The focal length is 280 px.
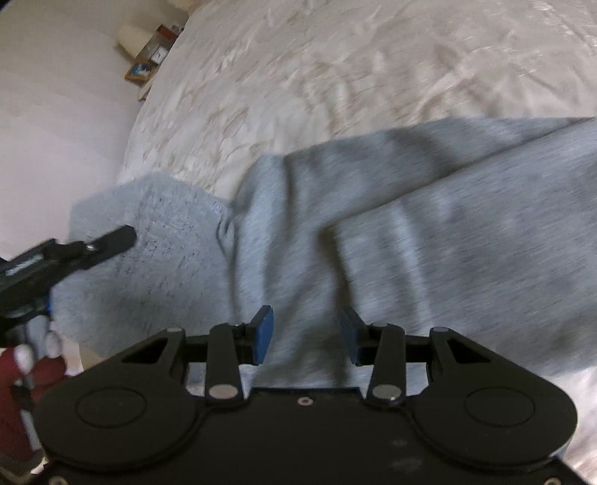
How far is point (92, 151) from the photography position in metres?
1.172

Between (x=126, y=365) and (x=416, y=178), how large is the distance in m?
0.221

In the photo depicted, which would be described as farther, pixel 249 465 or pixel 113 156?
pixel 113 156

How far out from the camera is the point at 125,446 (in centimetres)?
3.4

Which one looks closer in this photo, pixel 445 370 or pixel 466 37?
pixel 445 370

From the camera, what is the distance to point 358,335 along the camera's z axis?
0.100 meters

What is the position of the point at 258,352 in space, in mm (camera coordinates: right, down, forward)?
(-19, 38, 97)

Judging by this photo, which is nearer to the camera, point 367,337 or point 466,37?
point 367,337

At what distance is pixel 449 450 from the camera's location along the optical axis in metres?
0.037

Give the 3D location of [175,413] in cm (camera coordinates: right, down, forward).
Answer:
(-2.8, 3.4, 4.7)

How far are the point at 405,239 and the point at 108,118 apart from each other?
1890 mm

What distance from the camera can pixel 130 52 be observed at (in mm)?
1307

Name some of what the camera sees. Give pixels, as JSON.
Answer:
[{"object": "cream bedspread", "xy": [336, 75]}]

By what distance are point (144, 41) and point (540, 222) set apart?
2.267m

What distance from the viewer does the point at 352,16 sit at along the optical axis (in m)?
0.317

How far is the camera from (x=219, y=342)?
3.23 inches

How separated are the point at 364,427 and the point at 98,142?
183.4 centimetres

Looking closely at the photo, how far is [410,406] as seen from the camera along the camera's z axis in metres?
0.052
